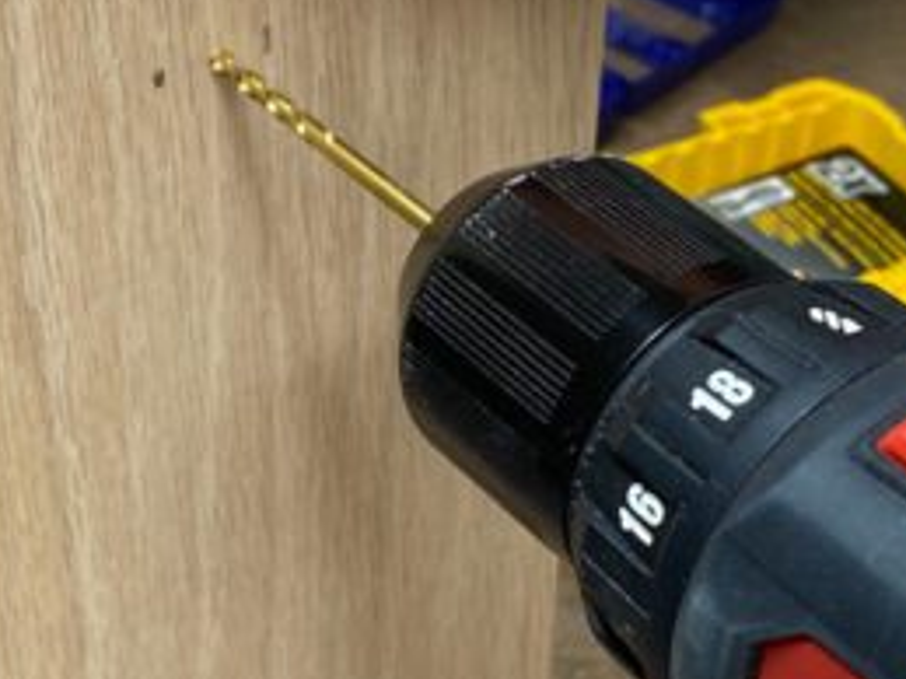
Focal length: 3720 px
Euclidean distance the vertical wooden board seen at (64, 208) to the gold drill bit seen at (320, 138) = 4.8 centimetres
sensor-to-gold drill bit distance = 66.5 centimetres
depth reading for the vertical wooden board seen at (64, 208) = 64.9 centimetres
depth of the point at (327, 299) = 69.2 centimetres
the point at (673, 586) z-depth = 59.6 centimetres
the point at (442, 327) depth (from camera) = 63.7 centimetres
